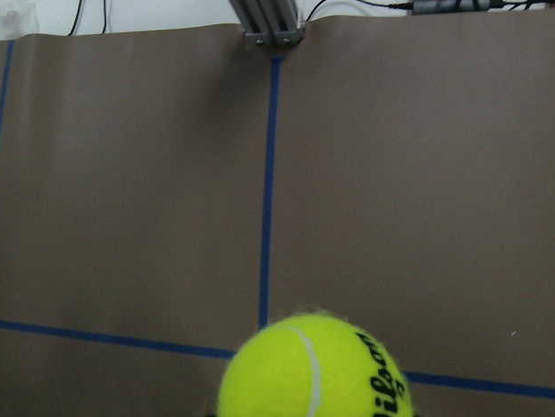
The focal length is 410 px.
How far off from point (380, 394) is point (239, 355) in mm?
57

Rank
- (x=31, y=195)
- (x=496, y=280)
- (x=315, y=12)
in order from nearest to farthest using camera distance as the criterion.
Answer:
(x=496, y=280) < (x=315, y=12) < (x=31, y=195)

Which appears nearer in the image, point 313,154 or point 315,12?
point 313,154

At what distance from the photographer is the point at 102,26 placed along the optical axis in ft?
2.23

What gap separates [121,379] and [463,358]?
1.248 feet

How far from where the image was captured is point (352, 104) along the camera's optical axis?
467 mm

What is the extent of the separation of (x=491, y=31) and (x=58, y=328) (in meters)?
0.61

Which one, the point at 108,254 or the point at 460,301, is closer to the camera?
the point at 460,301

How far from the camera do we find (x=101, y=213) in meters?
0.53

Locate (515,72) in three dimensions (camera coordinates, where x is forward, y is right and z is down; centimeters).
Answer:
(43.1, 24.9, -14.3)

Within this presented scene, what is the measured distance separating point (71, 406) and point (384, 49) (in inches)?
22.15

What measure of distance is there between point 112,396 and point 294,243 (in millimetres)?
284

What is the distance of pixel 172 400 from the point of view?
1.541 feet

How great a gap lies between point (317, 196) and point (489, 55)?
23.6 cm

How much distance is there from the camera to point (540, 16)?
43.2cm

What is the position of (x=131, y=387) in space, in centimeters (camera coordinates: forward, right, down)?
(48.4, -17.1, 21.1)

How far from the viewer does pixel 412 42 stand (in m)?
0.46

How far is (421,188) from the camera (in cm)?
43.7

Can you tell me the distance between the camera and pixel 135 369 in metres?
0.49

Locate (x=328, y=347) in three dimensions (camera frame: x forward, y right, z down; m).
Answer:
(0.158, 0.020, 0.053)

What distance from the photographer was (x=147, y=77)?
1.756 ft

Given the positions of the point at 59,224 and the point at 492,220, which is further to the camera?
the point at 59,224

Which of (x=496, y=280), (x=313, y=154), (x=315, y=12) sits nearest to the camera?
(x=496, y=280)
